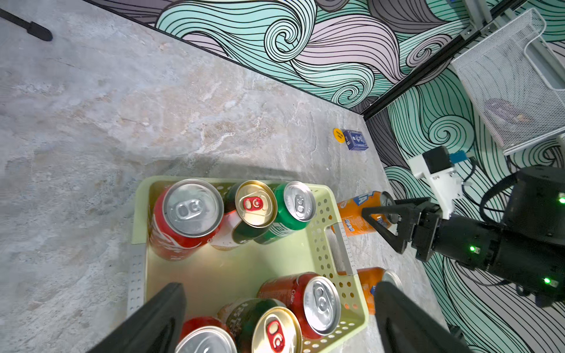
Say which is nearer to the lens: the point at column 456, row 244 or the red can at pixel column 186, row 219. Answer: The red can at pixel column 186, row 219
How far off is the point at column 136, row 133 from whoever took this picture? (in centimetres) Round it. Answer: 30 cm
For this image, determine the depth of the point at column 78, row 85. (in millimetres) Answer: 280 mm
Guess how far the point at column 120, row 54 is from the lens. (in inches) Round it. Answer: 13 in
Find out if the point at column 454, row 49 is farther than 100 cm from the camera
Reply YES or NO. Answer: NO
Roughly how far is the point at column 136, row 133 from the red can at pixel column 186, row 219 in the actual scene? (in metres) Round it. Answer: 0.20 m
